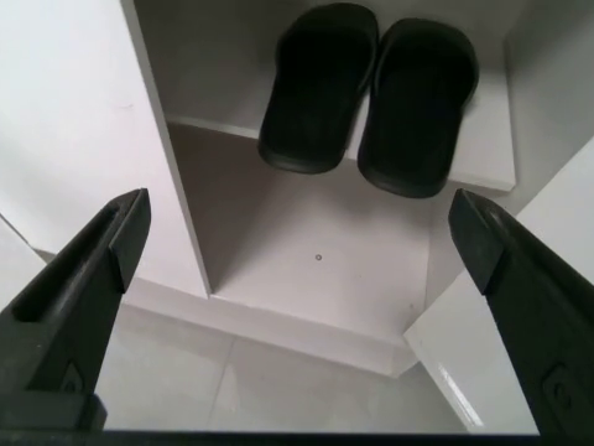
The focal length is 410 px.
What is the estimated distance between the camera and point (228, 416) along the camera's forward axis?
590 mm

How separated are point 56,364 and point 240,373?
0.59 metres

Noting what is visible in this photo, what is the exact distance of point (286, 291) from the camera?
531 millimetres

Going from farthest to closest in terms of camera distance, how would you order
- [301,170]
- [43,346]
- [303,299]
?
1. [303,299]
2. [301,170]
3. [43,346]

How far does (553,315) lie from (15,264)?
2.639 ft

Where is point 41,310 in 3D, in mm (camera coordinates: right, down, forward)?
(-54, 18, 82)

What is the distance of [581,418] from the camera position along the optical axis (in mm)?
79

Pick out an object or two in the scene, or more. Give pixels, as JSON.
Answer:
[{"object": "black slippers", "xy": [416, 112]}]

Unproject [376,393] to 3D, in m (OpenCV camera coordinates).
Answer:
(0.120, 0.256, 0.616)

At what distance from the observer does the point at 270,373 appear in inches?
24.54

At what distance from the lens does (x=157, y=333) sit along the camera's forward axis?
0.64 m

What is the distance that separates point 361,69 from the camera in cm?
37.8

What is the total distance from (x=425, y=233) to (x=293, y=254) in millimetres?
185

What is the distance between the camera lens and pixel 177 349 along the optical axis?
63.3 cm

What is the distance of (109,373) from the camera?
613 mm

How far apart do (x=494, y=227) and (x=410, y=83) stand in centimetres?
29.7

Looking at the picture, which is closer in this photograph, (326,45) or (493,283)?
(493,283)

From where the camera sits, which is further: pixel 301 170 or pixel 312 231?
pixel 312 231
